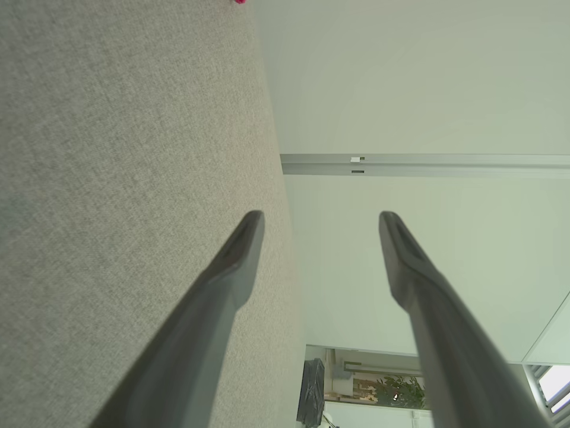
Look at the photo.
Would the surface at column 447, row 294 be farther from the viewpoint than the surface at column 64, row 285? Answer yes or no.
No.
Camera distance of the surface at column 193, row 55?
200 mm.
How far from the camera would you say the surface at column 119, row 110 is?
149 mm.
